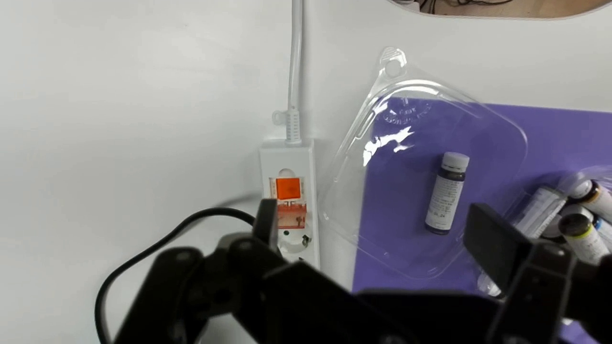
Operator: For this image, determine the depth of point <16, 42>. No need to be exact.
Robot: approx. 335 mm
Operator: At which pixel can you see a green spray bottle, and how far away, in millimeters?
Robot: not found
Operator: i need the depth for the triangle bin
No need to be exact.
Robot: triangle bin not found
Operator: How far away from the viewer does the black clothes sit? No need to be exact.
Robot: not in this picture
